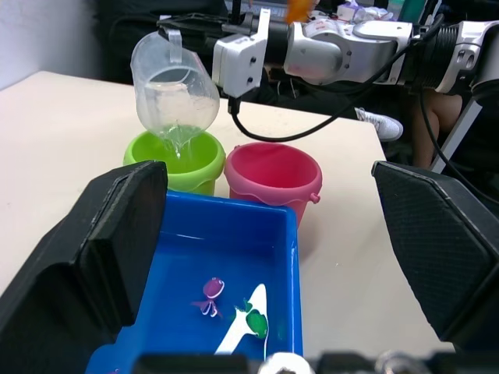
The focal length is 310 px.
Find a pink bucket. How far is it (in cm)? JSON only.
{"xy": [269, 173], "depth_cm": 38.3}
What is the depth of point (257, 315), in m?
0.274
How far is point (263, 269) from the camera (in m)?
0.323
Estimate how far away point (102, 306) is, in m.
0.063
